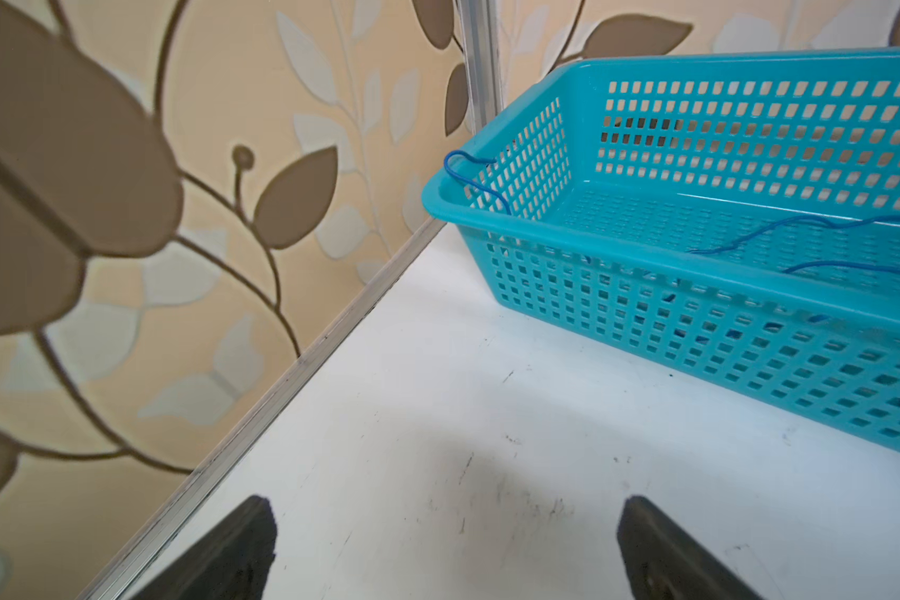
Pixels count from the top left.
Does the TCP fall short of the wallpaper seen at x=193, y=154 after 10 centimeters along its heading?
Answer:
Yes
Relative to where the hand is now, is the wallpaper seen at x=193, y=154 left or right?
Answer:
Left
